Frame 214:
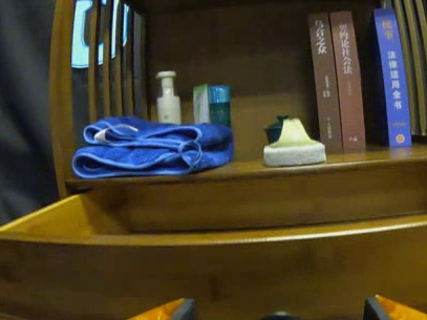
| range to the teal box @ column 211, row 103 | 61cm |
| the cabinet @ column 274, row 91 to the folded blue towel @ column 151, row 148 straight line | 39cm |
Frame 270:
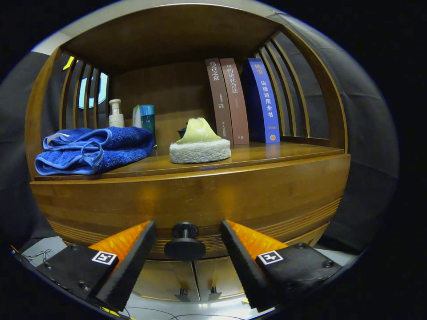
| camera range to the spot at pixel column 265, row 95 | 30cm |
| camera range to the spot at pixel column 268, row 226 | 15cm |
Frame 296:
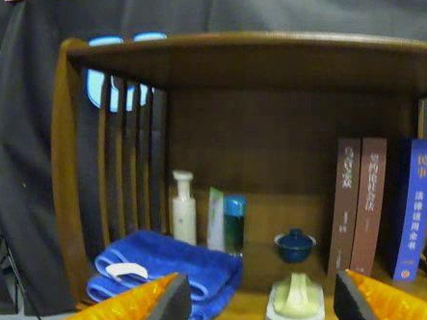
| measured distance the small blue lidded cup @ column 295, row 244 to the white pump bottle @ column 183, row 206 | 21cm |
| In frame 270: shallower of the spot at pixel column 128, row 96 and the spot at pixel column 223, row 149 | the spot at pixel column 223, row 149 |
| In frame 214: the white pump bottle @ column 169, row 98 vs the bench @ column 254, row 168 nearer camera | the bench |
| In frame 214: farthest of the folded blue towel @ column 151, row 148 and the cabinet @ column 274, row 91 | the cabinet |
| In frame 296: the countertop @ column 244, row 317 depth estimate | 37cm |
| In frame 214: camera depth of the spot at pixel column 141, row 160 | 39cm |
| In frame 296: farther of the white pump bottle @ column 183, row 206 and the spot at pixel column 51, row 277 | the spot at pixel column 51, row 277 |
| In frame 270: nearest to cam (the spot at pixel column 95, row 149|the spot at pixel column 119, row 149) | the spot at pixel column 95, row 149 |
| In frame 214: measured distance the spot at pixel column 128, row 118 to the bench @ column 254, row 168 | 23cm |
